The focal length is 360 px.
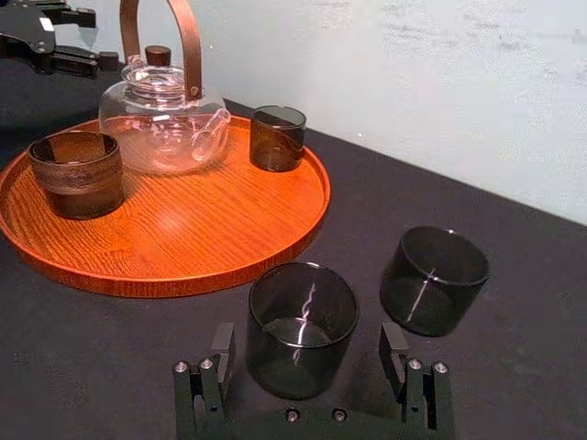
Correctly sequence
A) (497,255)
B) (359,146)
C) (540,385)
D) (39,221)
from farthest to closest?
1. (359,146)
2. (497,255)
3. (39,221)
4. (540,385)

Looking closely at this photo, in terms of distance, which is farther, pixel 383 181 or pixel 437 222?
pixel 383 181

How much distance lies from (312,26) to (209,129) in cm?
25.0

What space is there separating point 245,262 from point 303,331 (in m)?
0.080

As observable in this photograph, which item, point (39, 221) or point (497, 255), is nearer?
point (39, 221)

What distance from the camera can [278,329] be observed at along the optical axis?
26.1 cm

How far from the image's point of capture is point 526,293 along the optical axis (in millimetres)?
322

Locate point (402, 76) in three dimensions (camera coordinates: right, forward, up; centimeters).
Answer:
(14.0, 47.1, 19.6)

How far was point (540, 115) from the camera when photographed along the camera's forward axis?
413 mm

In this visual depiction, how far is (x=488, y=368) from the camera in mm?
257

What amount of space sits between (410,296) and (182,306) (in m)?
0.168

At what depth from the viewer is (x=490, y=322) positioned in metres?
0.291

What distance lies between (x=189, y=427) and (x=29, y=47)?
377mm

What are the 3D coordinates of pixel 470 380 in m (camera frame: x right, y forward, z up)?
(0.121, 0.247, -0.107)

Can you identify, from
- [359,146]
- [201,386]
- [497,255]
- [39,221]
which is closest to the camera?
[201,386]

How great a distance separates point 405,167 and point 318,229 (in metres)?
0.206

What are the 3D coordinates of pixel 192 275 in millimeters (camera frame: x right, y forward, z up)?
(-77, 270, -37)

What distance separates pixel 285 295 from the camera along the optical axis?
25.8 cm

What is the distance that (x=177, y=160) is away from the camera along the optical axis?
38.3cm

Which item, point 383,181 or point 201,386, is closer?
point 201,386

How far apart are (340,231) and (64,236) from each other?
250 millimetres

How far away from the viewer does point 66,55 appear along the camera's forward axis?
35.1 centimetres

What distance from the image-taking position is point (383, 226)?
0.379m
